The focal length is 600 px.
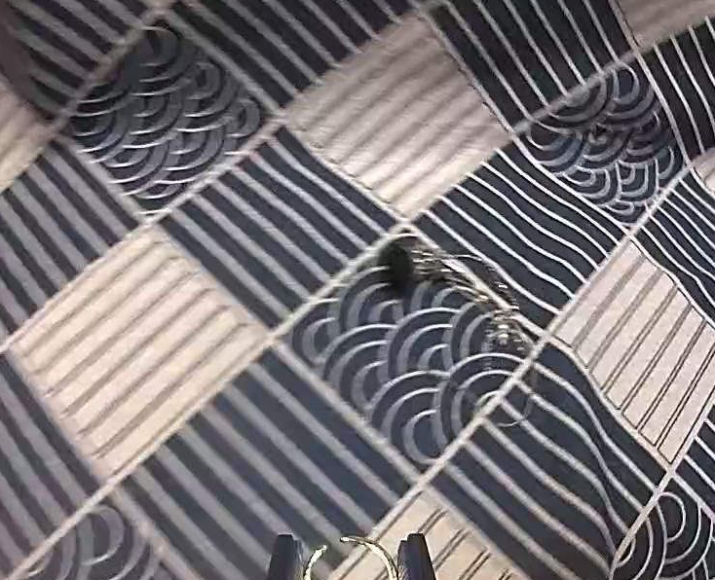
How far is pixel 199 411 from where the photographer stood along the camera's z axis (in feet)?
0.650

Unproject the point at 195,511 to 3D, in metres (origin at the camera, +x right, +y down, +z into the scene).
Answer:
(-0.053, 0.070, 0.179)

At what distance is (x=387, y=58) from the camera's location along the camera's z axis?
246mm

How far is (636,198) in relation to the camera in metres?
0.272

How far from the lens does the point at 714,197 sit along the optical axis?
280mm

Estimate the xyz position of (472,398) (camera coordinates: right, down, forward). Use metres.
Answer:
(0.041, 0.038, 0.209)

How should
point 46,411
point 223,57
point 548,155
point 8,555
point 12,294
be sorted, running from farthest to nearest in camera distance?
point 548,155, point 223,57, point 12,294, point 46,411, point 8,555

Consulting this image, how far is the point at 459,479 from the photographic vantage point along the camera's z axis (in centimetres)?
19.3

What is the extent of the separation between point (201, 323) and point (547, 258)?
5.57 inches

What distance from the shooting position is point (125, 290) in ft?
0.722

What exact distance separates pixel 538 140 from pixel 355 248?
109 mm

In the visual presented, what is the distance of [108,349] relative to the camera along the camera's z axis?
0.678ft

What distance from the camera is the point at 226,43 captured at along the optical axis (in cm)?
23.2

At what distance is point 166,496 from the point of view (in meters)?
0.181

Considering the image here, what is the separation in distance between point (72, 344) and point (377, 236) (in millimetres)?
125

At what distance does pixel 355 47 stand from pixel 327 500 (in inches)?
7.11

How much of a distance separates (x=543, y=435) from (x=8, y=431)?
194 mm

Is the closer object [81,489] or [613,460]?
[81,489]

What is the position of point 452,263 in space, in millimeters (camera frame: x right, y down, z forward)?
(38, -11, 238)

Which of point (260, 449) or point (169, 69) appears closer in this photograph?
point (260, 449)

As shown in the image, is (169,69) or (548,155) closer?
(169,69)

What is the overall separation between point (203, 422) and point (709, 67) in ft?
0.921

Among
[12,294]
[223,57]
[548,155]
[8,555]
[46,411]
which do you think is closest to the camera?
[8,555]
